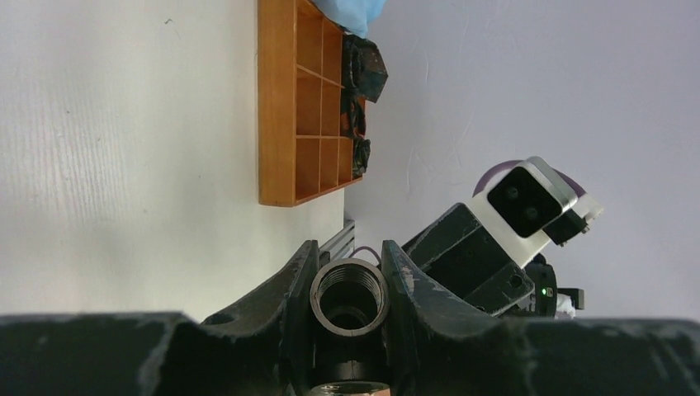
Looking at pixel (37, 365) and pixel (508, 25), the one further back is pixel (508, 25).
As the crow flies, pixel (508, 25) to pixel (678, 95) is 35.4cm.
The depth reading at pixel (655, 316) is 76.8cm.
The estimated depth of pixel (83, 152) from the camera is 23.5cm.
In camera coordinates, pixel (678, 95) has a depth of 68.9cm.
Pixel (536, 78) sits 74.6cm from the camera.
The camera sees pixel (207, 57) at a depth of 34.4cm.
